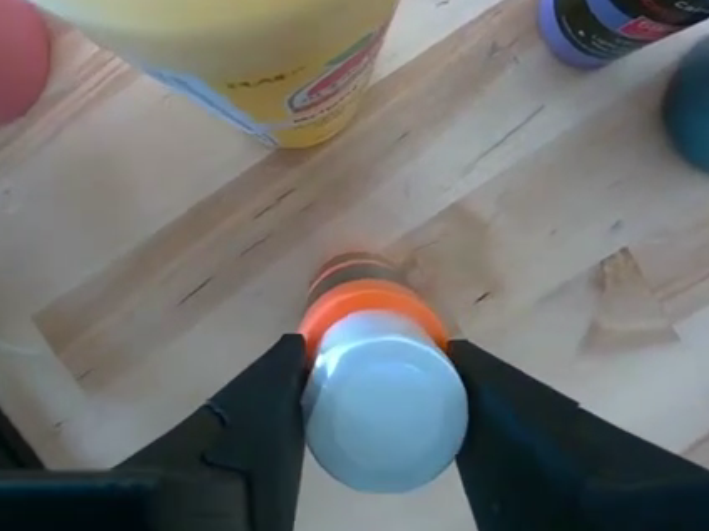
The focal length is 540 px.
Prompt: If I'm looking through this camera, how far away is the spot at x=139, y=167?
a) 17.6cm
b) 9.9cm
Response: a) 17.6cm

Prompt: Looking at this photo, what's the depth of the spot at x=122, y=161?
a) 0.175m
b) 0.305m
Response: a) 0.175m

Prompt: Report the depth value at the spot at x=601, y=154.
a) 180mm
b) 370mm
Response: a) 180mm

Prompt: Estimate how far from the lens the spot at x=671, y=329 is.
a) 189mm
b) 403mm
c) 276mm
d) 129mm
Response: a) 189mm

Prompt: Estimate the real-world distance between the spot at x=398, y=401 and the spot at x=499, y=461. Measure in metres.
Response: 0.018m

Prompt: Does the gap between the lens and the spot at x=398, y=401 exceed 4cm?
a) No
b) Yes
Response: b) Yes

